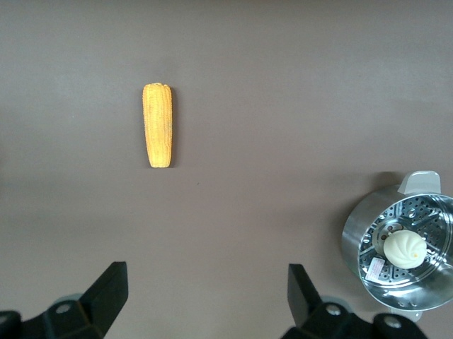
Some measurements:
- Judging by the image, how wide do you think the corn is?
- ~4.8 cm
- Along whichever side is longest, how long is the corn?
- ~15.1 cm
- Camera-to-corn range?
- ~49.2 cm
